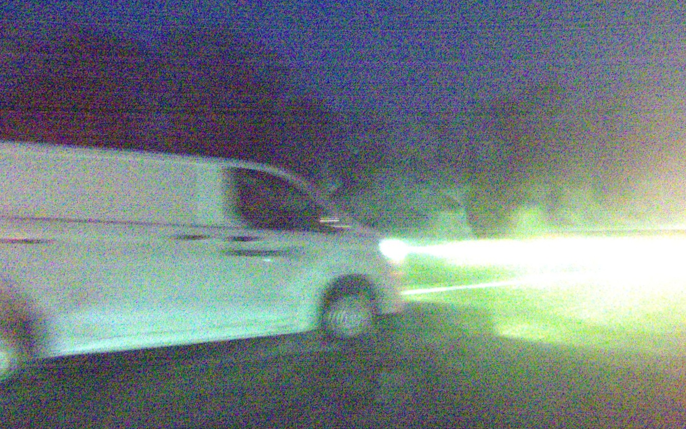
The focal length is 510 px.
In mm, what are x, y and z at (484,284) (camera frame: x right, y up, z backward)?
(2705, -1274, -9382)

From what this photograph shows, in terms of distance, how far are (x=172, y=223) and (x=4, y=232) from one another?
1237mm

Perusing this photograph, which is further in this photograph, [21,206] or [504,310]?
[504,310]

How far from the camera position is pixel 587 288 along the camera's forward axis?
867cm

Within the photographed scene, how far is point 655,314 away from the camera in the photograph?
262 inches

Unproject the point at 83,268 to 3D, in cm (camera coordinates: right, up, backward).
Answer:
(-210, -42, -444)

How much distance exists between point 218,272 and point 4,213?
1.76 metres

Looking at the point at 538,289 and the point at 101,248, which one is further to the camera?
the point at 538,289

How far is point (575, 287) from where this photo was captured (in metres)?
8.81

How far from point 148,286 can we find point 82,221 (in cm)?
73

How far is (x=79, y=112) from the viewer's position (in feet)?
112

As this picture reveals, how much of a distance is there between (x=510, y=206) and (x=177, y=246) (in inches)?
2333

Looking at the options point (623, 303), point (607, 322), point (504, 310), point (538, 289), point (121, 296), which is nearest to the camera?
point (121, 296)

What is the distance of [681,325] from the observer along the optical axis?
6.03 m

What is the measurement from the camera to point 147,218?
477cm

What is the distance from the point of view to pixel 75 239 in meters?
4.43

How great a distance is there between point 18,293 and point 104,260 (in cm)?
62

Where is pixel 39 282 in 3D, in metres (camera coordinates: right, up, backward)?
(-2.36, -0.51, -4.30)

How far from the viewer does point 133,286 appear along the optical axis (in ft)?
15.0

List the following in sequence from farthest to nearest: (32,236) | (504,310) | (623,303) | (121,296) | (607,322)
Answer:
1. (623,303)
2. (504,310)
3. (607,322)
4. (121,296)
5. (32,236)

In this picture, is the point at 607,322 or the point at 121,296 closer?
the point at 121,296

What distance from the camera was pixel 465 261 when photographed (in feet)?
34.8

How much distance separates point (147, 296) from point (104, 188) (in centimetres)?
96
